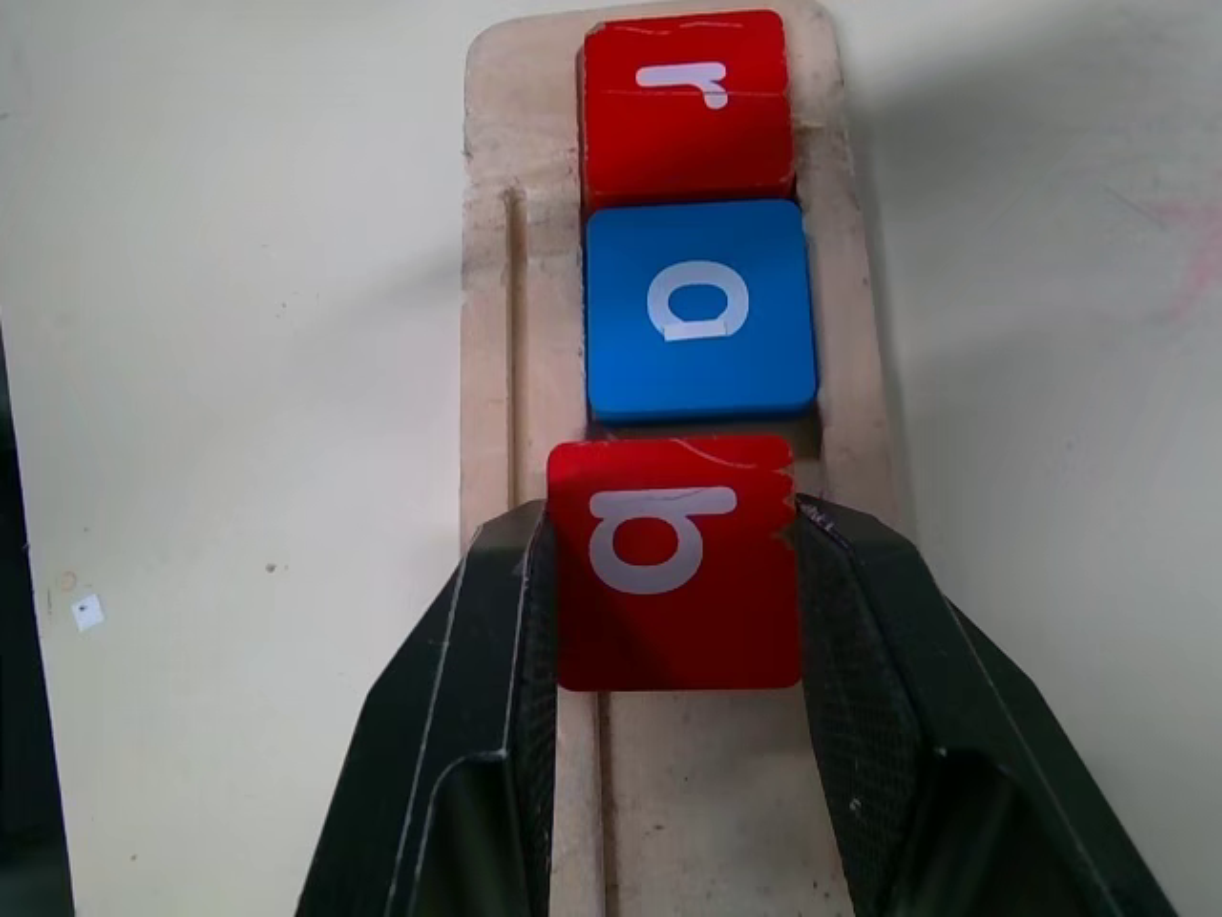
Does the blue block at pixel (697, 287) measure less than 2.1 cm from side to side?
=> no
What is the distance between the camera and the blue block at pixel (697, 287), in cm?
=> 11.5
